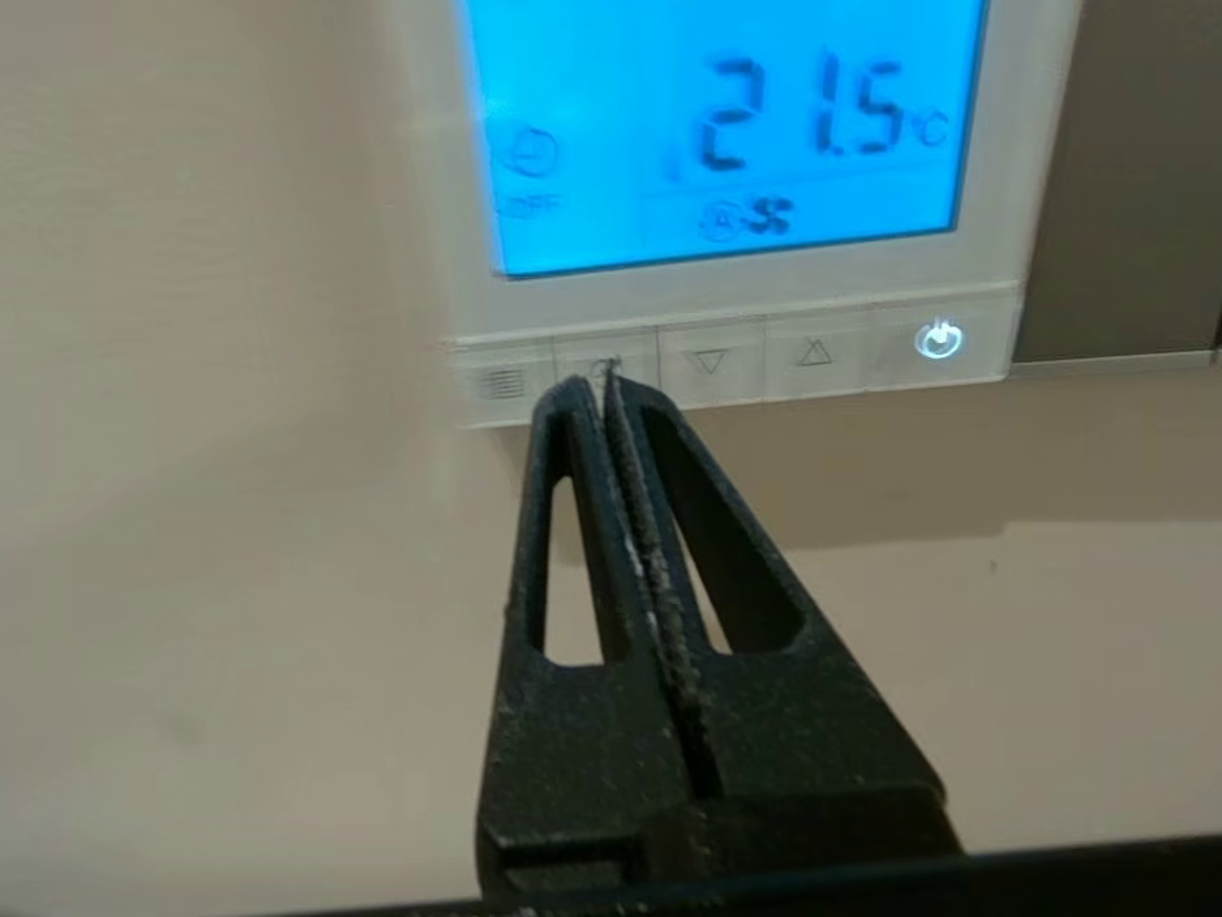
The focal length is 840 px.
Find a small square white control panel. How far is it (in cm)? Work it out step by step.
Location: (736, 298)
Edge pixels: (436, 201), (1040, 201)
Span in pixels = 1040 - 436 = 604 px
Real span ≈ 8.0 cm
Depth = focal length · real span / span in pixels = 840 · 8.0 / 604 = 11.1 cm
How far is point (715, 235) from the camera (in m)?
0.115
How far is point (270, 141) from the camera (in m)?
0.126
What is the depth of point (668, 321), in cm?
12.1
